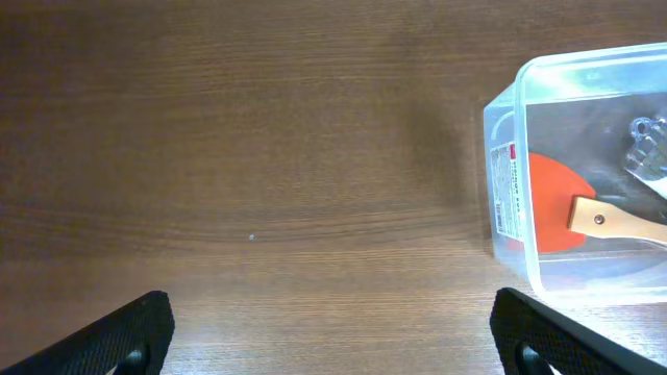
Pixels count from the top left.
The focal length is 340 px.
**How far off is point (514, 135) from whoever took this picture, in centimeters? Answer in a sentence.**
It's 25.7 cm away.

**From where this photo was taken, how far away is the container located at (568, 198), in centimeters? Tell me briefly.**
32.9 cm or so.

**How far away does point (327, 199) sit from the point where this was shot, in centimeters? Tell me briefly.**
Looks like 35.5 cm.

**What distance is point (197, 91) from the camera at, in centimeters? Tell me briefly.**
36.3 cm.

